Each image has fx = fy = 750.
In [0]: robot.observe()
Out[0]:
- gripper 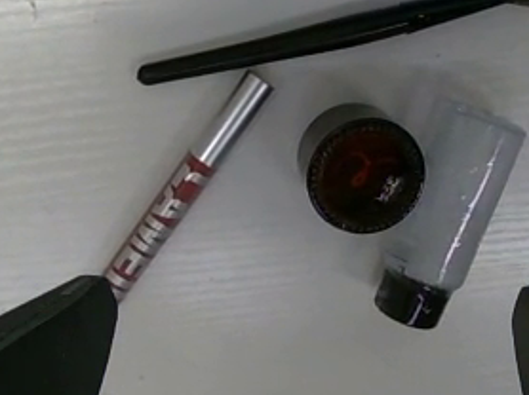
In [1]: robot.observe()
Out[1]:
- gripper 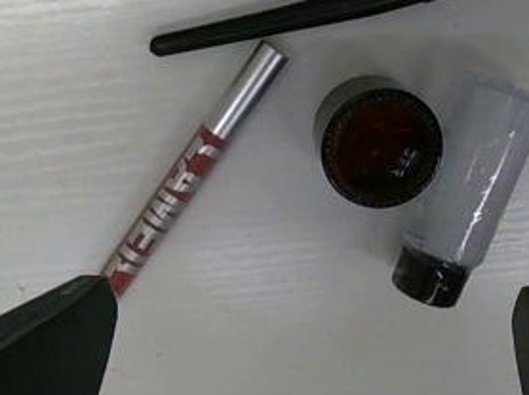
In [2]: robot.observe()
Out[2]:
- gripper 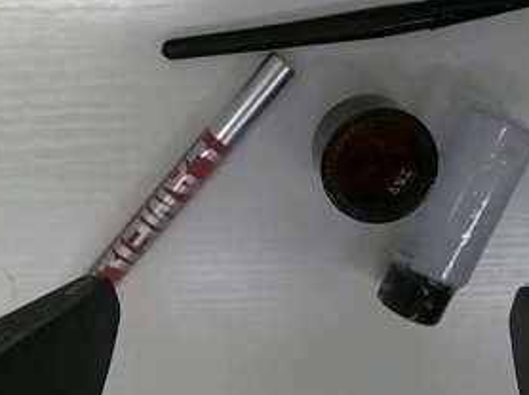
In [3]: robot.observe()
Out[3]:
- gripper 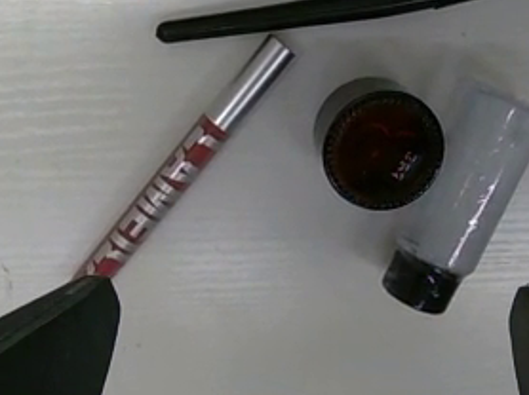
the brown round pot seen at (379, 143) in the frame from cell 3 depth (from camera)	274 millimetres
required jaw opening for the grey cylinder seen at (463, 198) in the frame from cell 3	30 millimetres
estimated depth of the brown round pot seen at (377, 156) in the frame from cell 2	282 millimetres
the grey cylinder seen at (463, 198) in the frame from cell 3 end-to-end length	90 millimetres
